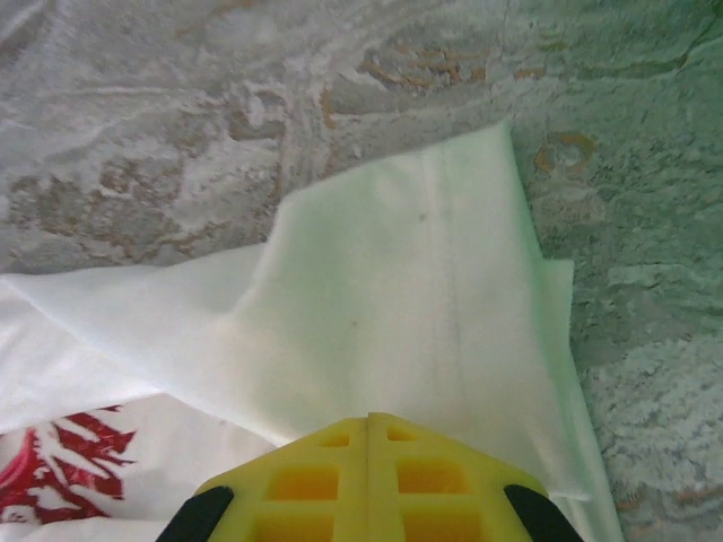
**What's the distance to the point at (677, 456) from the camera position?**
Approx. 4.2 inches.

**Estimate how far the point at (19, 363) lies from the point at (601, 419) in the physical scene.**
Approx. 9.5 inches.

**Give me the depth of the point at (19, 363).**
Approx. 8.0 inches.

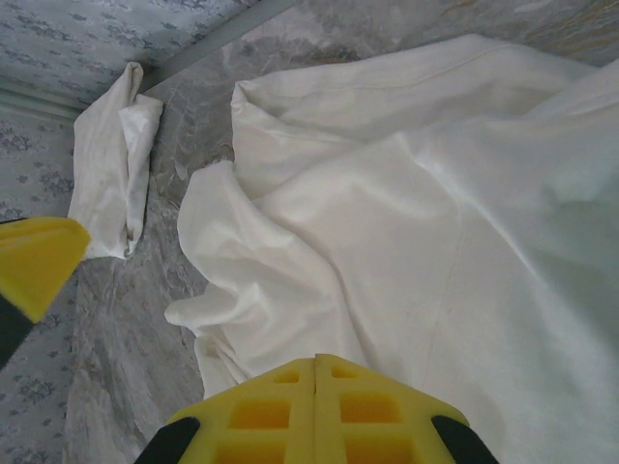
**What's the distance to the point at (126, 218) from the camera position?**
Approx. 16.1 inches.

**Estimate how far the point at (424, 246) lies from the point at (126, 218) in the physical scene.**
Approx. 13.8 inches.

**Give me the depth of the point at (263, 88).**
Approx. 10.6 inches.

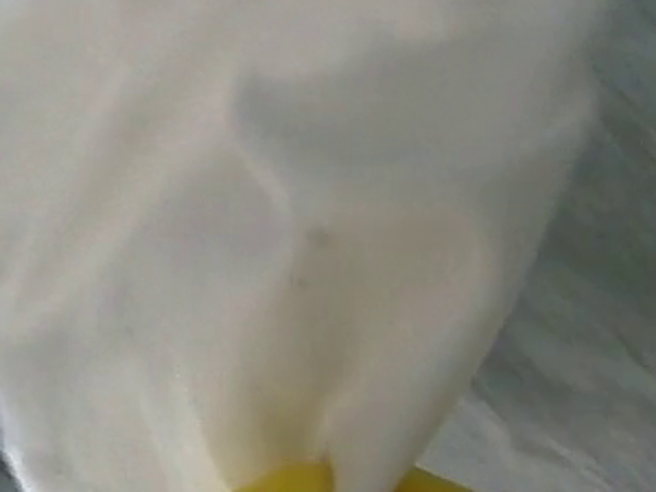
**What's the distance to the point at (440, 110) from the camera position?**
Approx. 4.6 inches.

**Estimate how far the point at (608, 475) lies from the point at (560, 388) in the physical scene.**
Approx. 0.5 inches.

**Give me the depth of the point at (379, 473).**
Approx. 3.5 inches.

